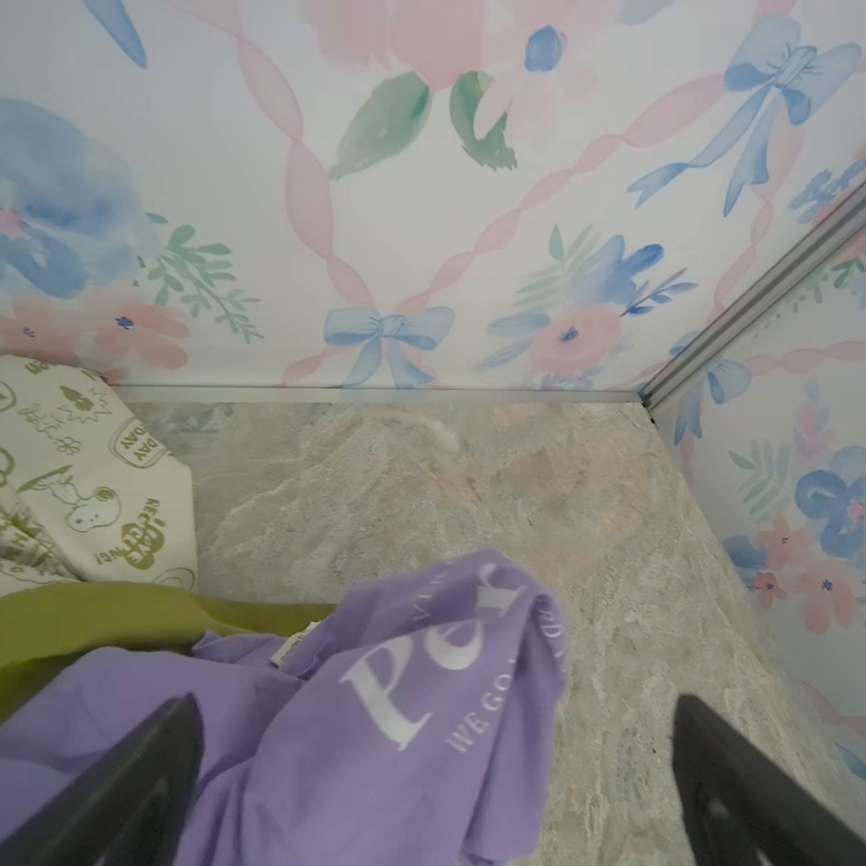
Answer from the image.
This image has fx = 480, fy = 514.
Prompt: If the end effector travels 5 inches straight along where it's pointed, does it stop short of the lavender cloth at 379,750?
Response: Nope

Prompt: Is the lavender cloth at 379,750 positioned to the left or right of the gripper in this frame?
Response: left

Prompt: Teleop check: in the wrist view, should I jog up or down to line up with the lavender cloth at 379,750, and how far in inches? A rough figure will do. Leave out the unit. Positive means down.
Response: +4

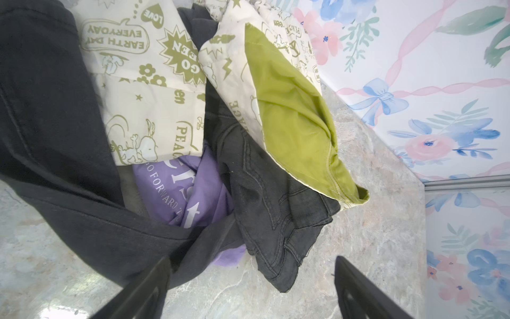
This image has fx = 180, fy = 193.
Prompt: If the end effector travels 3 inches straight along where it's pointed, does it stop short of the cream printed fabric at 139,50?
Response: Yep

Prompt: Is the cream printed fabric at 139,50 positioned to the left or right of the gripper in this frame?
Response: left

Prompt: Teleop check: in the wrist view, should I jog up or down to line up with the cream printed fabric at 139,50, and how far in inches? A rough figure will do. Leave out the unit. Use signs: + is down.
Response: -4

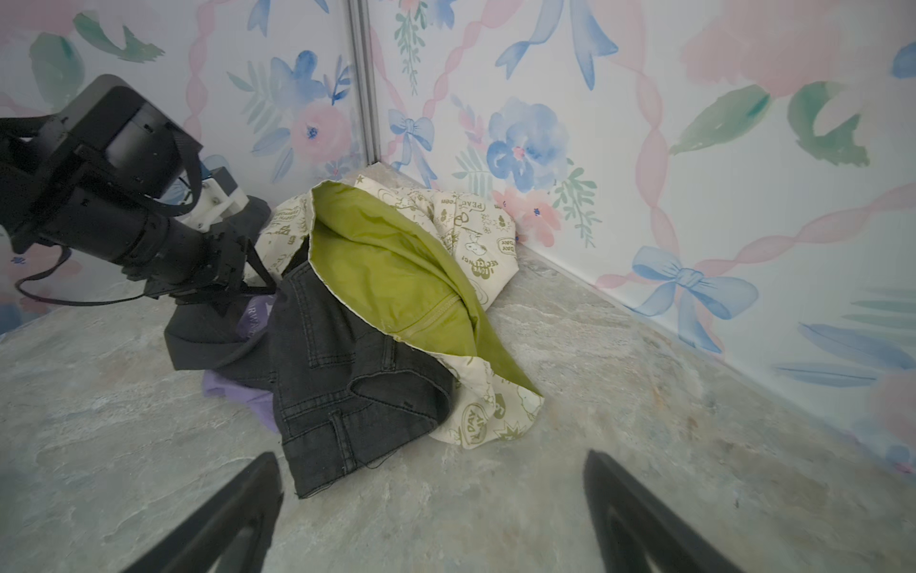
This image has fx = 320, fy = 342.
Prompt: If the end effector travels 10 inches straight along where it's pointed, does it stop short of the lavender cloth at 217,385?
Response: Nope

Prompt: Is the dark grey denim at 360,390 positioned to the left or right of the gripper in this frame?
Response: left

